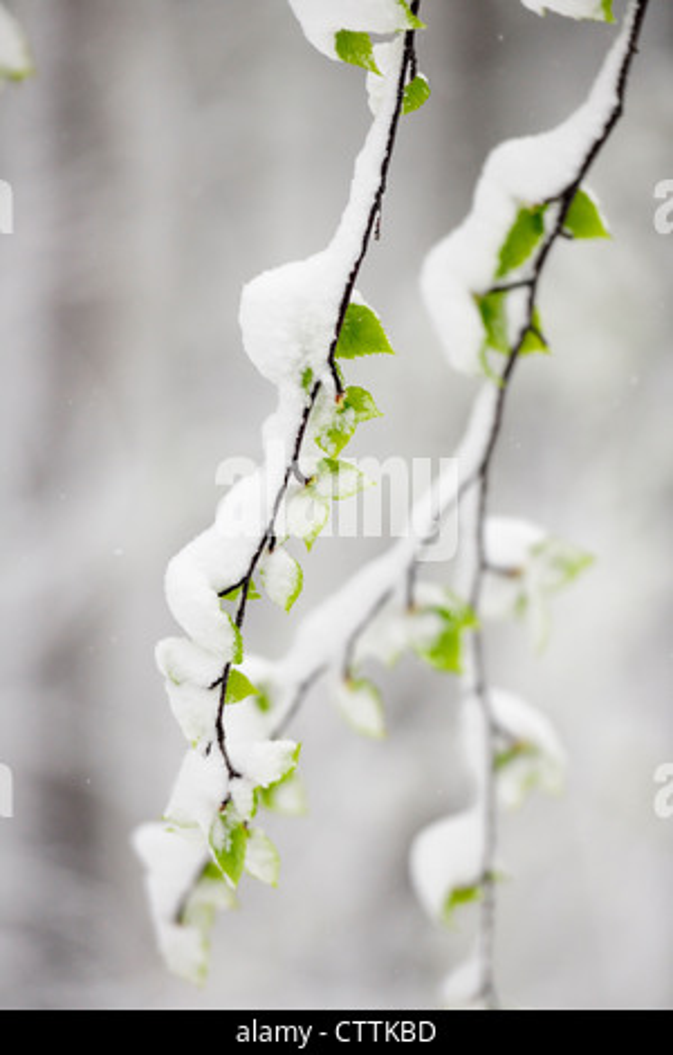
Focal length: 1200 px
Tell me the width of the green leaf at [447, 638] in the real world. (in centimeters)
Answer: Somewhere near 2.4 centimeters.
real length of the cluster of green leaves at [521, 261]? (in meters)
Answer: Around 0.081 meters long.
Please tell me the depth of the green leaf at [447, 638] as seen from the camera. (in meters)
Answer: It's 0.559 meters away.
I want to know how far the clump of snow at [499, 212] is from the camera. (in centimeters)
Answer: That's 47.6 centimeters.
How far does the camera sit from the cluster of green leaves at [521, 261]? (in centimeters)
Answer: Looks like 47.7 centimeters.
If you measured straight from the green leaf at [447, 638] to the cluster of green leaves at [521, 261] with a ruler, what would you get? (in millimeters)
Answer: approx 179 millimeters
